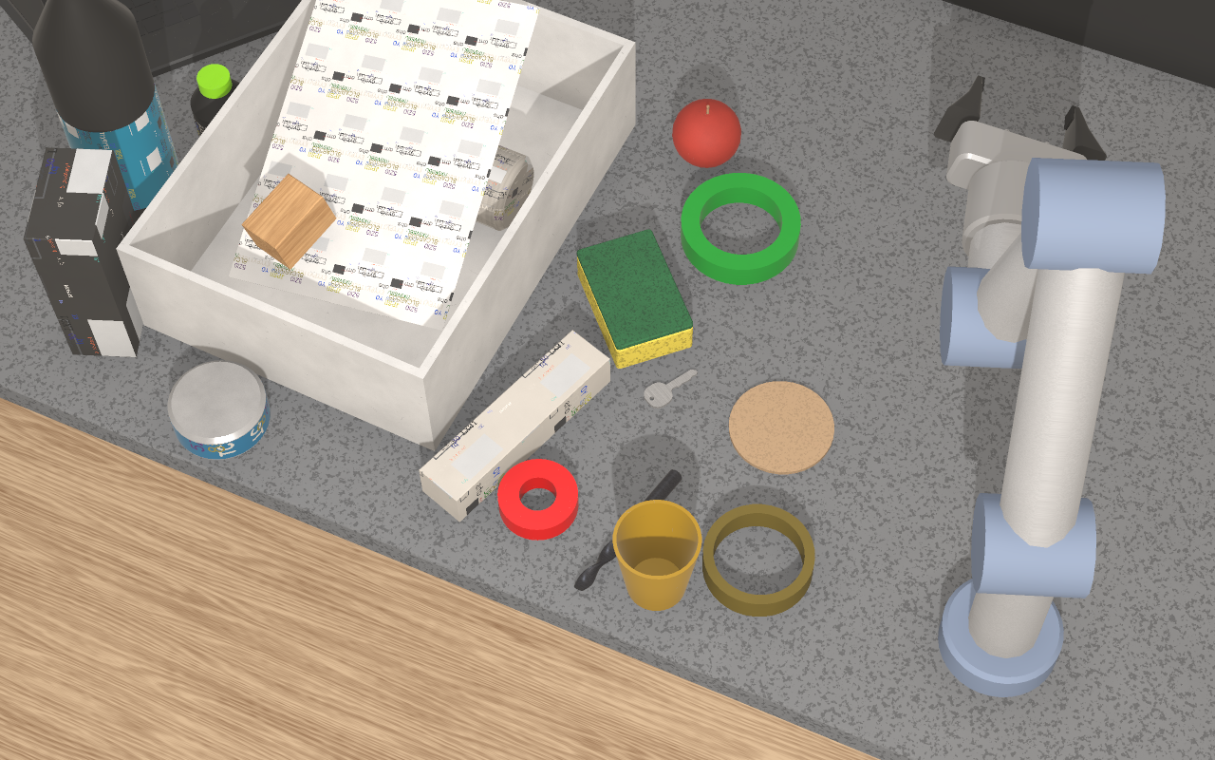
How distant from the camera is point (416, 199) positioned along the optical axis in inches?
71.71

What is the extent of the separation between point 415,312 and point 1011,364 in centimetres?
52.9

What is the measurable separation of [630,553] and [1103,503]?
40.9 centimetres

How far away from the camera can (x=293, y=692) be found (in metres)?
2.528

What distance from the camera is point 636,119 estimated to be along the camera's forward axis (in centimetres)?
200.6

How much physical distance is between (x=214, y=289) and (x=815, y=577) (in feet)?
1.841

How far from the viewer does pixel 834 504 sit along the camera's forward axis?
5.856ft

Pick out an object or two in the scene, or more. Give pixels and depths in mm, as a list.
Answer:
- can (218,409): 1800 mm

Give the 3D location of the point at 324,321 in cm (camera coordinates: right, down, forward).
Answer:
(-25.6, -5.3, 188.5)

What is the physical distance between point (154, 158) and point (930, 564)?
77.2 centimetres

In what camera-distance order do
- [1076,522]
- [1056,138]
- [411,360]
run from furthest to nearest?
[1056,138] → [411,360] → [1076,522]

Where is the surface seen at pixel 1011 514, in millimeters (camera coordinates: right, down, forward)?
(295, 98, 1527)

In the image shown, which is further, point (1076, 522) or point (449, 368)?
point (449, 368)

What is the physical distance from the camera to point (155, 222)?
1.816 meters

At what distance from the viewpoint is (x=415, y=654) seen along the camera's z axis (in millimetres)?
2552

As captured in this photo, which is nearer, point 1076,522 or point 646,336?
point 1076,522

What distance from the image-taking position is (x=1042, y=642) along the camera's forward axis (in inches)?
66.06

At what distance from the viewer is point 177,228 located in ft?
6.096
